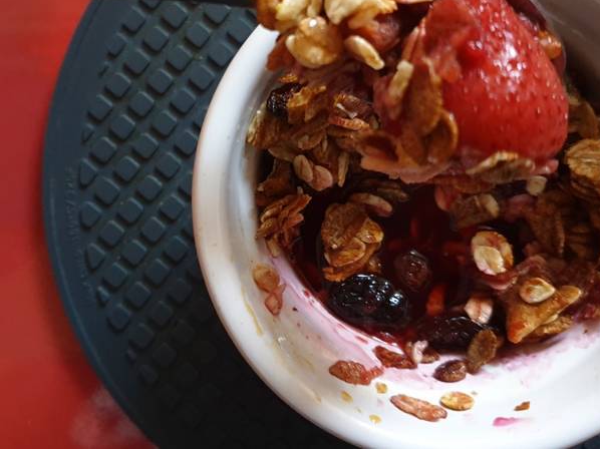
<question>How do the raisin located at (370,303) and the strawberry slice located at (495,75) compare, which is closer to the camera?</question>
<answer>The strawberry slice.</answer>
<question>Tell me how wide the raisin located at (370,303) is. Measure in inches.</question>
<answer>0.4 in.</answer>
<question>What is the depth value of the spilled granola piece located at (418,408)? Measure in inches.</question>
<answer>8.5 in.</answer>
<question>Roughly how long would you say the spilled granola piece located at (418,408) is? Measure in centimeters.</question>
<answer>1.1 cm.</answer>
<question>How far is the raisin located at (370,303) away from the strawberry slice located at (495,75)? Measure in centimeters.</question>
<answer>6.1 cm.</answer>
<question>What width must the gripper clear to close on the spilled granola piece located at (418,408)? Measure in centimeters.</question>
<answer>0.3 cm.</answer>
